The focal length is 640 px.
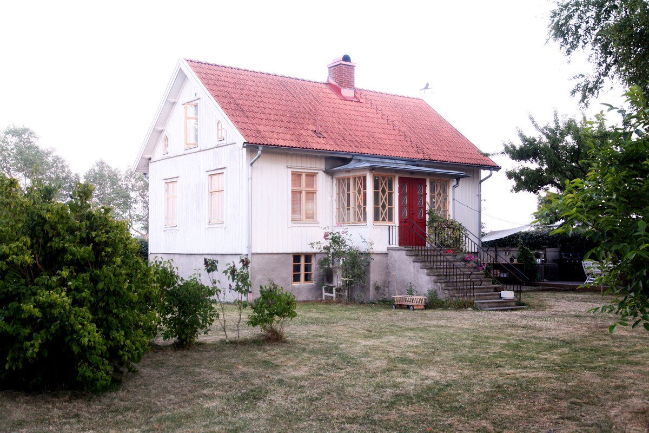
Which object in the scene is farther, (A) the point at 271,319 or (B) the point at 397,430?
(A) the point at 271,319

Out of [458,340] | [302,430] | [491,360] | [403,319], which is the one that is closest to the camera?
[302,430]

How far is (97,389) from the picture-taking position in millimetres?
6969

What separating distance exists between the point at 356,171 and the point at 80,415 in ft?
41.7

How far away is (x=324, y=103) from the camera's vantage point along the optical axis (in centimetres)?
2105

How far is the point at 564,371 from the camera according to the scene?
27.4 feet

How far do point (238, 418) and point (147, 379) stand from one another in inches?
76.9

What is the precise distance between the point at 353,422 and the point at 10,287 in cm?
367

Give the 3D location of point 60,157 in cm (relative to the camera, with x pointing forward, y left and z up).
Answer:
(4741, 1943, 432)

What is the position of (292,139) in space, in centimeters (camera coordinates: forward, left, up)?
(1791, 88, 214)

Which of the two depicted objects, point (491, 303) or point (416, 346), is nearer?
point (416, 346)

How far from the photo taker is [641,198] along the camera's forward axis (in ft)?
17.7

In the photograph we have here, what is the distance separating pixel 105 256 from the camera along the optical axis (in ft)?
23.0

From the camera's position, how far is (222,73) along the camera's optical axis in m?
19.9

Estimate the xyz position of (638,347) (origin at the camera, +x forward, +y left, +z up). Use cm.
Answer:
(1019, -497, -206)

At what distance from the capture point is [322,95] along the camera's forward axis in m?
21.7

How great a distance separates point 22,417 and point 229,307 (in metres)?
10.1

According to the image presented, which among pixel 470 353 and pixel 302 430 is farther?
pixel 470 353

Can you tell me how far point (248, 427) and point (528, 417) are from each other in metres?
2.70

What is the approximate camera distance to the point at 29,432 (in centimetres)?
566

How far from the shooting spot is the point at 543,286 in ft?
76.6

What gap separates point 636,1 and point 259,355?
11.4 metres

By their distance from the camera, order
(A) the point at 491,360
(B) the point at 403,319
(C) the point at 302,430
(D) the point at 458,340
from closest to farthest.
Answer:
(C) the point at 302,430, (A) the point at 491,360, (D) the point at 458,340, (B) the point at 403,319
